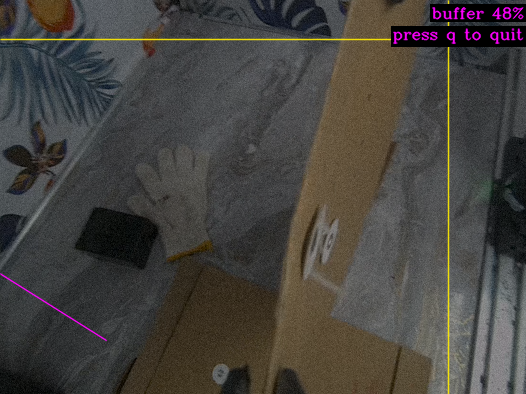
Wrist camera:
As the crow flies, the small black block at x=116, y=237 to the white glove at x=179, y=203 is 11.0 cm.
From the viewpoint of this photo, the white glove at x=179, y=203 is 54.9 cm away.
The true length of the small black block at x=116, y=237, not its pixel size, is 11.2 cm.
